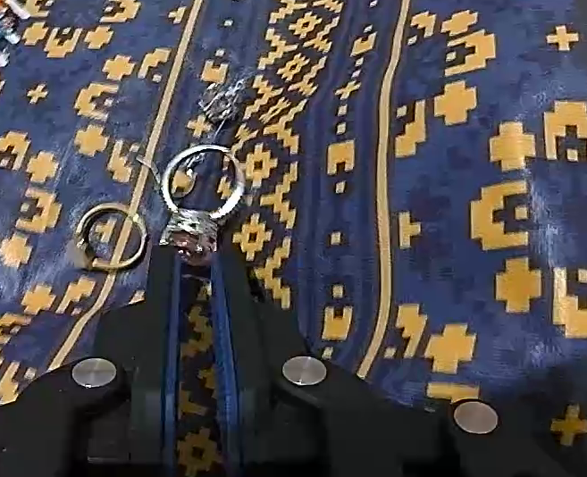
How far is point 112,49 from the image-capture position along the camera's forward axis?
0.154 metres

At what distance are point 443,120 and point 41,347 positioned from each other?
10.0 cm

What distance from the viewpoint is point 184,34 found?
15.7cm

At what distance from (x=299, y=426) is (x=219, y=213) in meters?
0.066

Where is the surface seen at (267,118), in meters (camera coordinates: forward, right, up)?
(0.138, -0.006, 0.030)

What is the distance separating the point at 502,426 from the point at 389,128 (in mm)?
64

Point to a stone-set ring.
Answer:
(198, 204)

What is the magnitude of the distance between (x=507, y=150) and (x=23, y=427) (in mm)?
90

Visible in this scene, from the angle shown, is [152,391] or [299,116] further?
[299,116]

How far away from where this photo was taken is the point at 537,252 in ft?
0.290

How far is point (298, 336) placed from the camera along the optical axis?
9.5 cm

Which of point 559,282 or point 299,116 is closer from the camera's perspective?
point 559,282

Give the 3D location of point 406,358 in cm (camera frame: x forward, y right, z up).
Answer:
(9.6, 2.0, -2.2)

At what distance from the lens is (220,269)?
109mm

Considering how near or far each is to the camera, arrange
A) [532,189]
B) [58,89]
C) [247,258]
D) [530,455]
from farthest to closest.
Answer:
[58,89], [247,258], [532,189], [530,455]

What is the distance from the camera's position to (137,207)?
0.141 m

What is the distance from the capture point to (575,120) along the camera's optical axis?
92 millimetres

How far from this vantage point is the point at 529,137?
94 millimetres
